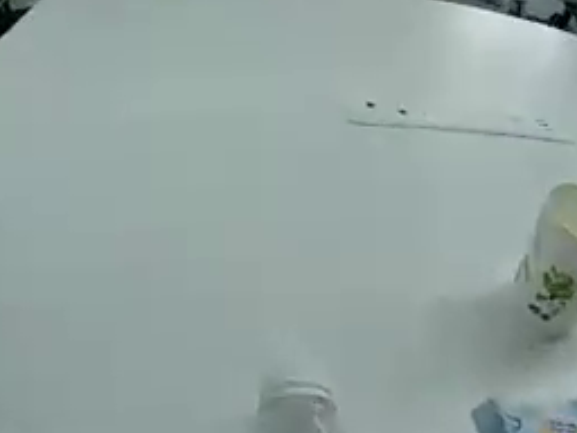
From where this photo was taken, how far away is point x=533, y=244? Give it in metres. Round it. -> 0.25
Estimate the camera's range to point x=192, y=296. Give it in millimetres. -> 269
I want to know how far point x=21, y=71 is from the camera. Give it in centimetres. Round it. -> 50
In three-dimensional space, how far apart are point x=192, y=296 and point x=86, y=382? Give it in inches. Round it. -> 3
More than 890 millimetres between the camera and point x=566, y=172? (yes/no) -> No.
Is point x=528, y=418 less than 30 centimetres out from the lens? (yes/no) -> Yes.
